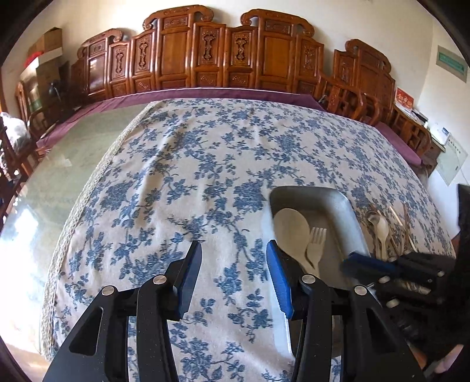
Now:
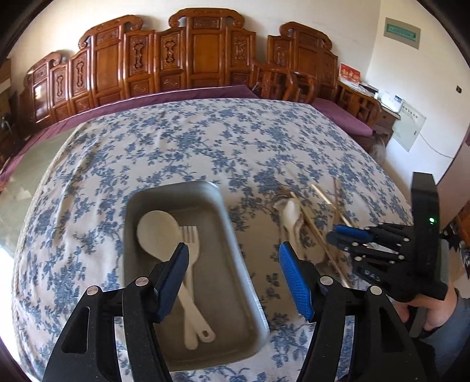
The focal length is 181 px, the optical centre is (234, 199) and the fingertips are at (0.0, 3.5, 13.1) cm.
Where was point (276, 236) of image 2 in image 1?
[372, 246]
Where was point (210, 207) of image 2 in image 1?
[327, 213]
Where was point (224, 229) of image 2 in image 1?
[342, 235]
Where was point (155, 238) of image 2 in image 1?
[287, 235]
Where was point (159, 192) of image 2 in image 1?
[293, 191]
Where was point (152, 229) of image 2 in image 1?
[285, 226]
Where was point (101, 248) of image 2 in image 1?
[213, 239]
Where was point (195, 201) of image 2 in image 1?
[314, 205]
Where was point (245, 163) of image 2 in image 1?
[342, 177]
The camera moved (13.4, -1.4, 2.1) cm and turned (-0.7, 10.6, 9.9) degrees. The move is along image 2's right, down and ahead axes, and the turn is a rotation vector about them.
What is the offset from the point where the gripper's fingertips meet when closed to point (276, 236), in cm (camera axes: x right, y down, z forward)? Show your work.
Match in image 1: (372, 246)
Lens distortion: too large to triangulate
Depth ≈ 25.2 cm
Right of the camera ≈ 6.1 cm
Down from the camera ≈ 5.3 cm
From the fingertips = (right, down, depth) − fingertips = (6.1, 5.3, 25.2) − (0.0, 3.5, 13.1) = (6.1, 1.8, 12.1) cm
Between the fingers? no
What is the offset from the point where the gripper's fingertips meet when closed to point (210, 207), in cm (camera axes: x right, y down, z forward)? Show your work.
Match in image 1: (327, 213)
Lens distortion: too large to triangulate
Depth ≈ 26.1 cm
Right of the camera = (x − centre x) × depth / focal length = (210 − 234) × 26.1 / 181 = -3.5 cm
Down from the camera = (y − centre y) × depth / focal length = (207 − 199) × 26.1 / 181 = 1.2 cm
From the fingertips = (right, down, depth) − fingertips = (-3.5, 1.2, 26.1) − (0.0, 3.5, 13.1) = (-3.5, -2.3, 13.0) cm
Between the fingers? no
